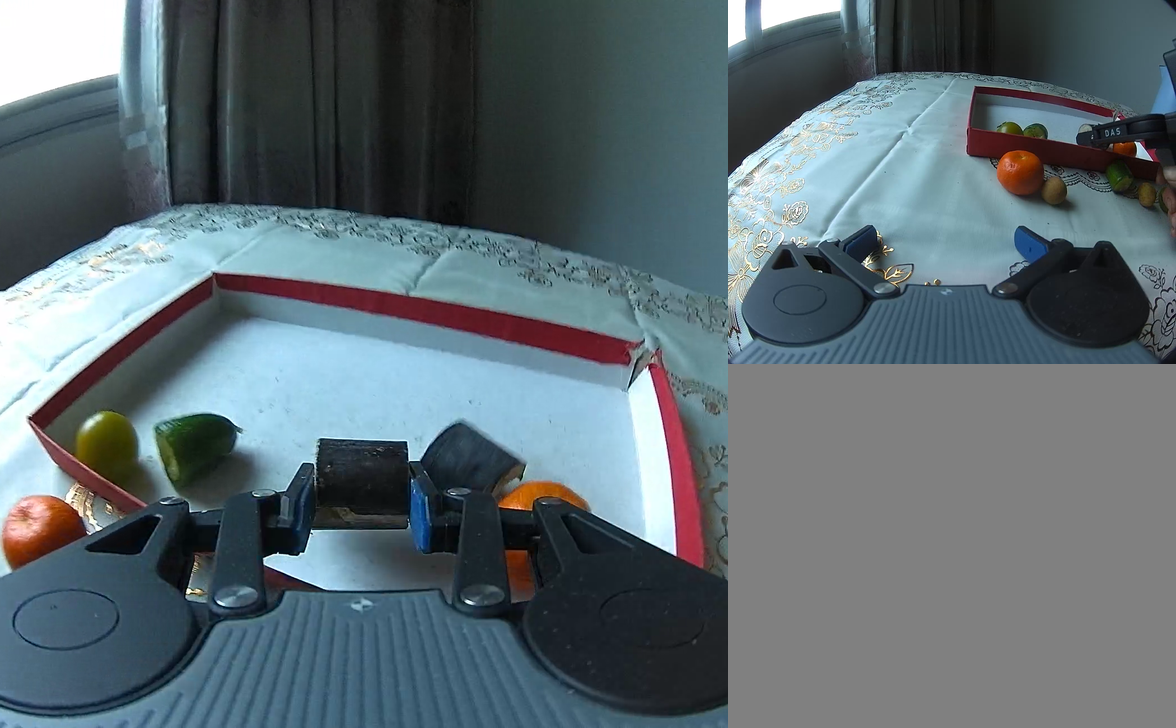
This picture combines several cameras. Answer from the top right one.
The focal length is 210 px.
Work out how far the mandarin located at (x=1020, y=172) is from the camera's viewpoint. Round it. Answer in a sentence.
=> The distance from the camera to the mandarin located at (x=1020, y=172) is 17 cm.
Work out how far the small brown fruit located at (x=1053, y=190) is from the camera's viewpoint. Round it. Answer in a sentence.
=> The distance from the camera to the small brown fruit located at (x=1053, y=190) is 17 cm.
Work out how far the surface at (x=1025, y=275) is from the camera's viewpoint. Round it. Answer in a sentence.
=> The distance from the camera to the surface at (x=1025, y=275) is 7 cm.
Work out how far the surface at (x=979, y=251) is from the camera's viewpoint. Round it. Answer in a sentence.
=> The distance from the camera to the surface at (x=979, y=251) is 14 cm.
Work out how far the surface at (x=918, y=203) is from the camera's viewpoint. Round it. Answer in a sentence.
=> The distance from the camera to the surface at (x=918, y=203) is 18 cm.
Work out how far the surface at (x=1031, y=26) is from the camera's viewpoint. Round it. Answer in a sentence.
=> The distance from the camera to the surface at (x=1031, y=26) is 90 cm.
